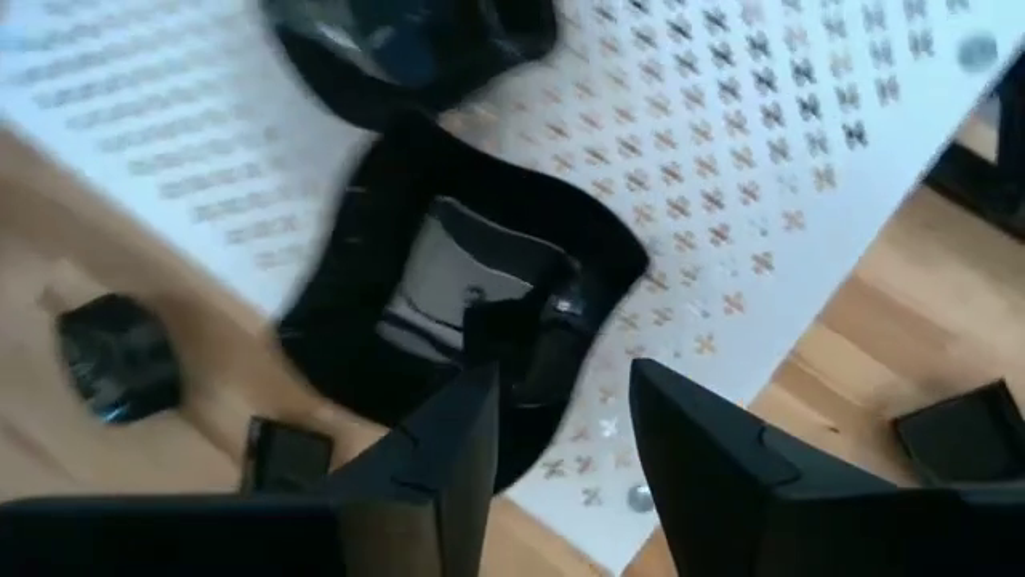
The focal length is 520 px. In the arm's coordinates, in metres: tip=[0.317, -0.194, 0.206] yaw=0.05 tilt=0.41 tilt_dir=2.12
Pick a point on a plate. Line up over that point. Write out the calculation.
Plate: at (465, 321)
Spot straight below the gripper: (593, 344)
Gap right in the image ≈ -0.043 m
Gap up in the image ≈ 0.007 m
Image right, in the arm's axes = (cos(yaw), sin(yaw)) = (cos(0.05), sin(0.05)) = (0.999, 0.050)
Image up, in the arm's axes = (-sin(yaw), cos(yaw)) = (-0.050, 0.999)
Move = gap right · image right + gap up · image up = -0.043 · (0.999, 0.050) + 0.007 · (-0.050, 0.999) = (-0.043, 0.005) m
Target = tip + move = (0.317, -0.194) + (-0.043, 0.005) = (0.274, -0.189) m
Length of the move = √((-0.043)² + 0.005²) = 0.043 m
Lined up before moving (within 0.02 m)? 0.043 ≥ 0.02, so no
